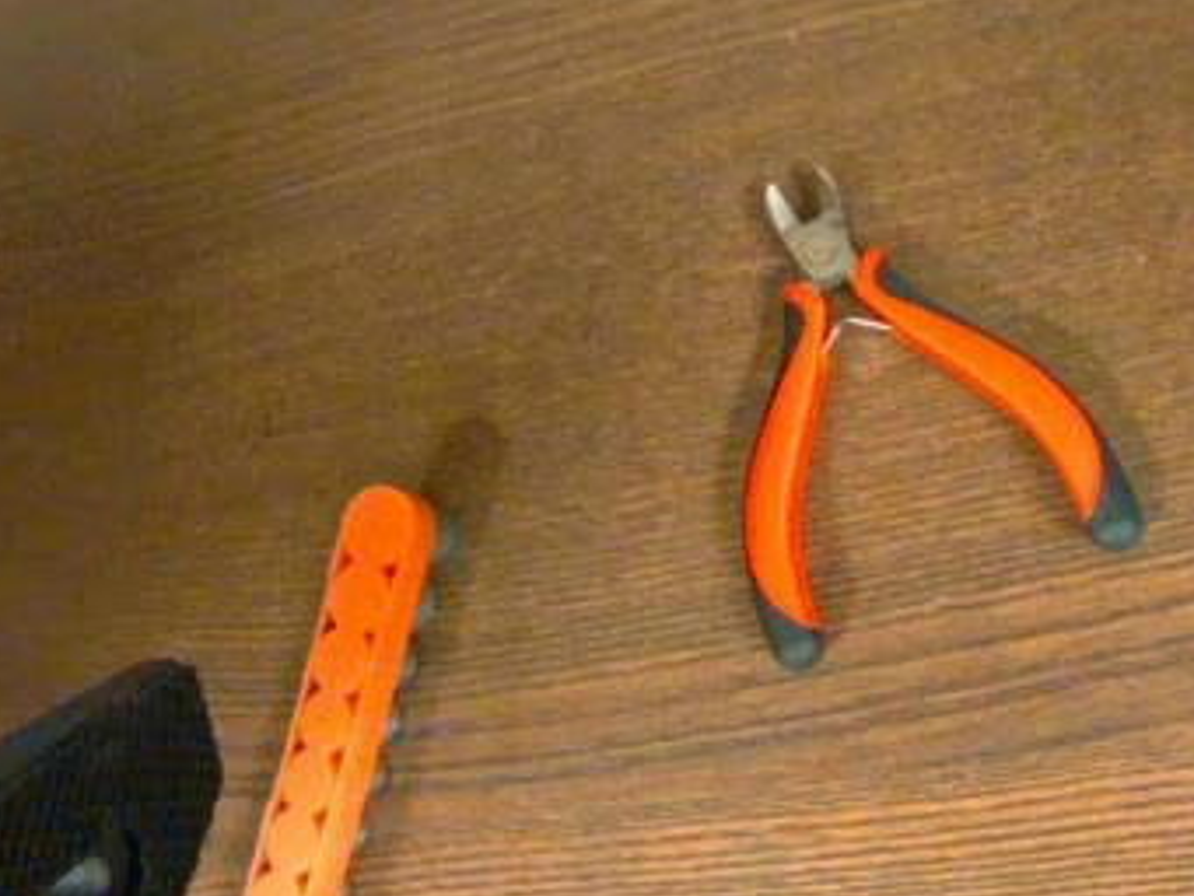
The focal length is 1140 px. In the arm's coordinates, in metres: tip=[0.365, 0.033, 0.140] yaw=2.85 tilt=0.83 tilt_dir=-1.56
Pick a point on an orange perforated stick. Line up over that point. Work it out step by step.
Orange perforated stick: at (386, 540)
Where the gripper would land: (984, 709)
Error right in the picture ~ -0.130 m
Error up in the picture ~ 0.035 m
Picture right, in the arm's axes = (cos(yaw), sin(yaw)) = (cos(2.85), sin(2.85)) = (-0.958, 0.287)
Picture up, in the arm's axes = (-sin(yaw), cos(yaw)) = (-0.287, -0.958)
Move = error right * picture right + error up * picture up = -0.130 * (-0.958, 0.287) + 0.035 * (-0.287, -0.958) = (0.114, -0.071) m
New position = tip + move = (0.365, 0.033) + (0.114, -0.071) = (0.479, -0.038) m
Length of the move = sqrt(0.114**2 + (-0.071)**2) = 0.134 m
Lined up before moving (within 0.02 m)? 0.134 >= 0.02, so no
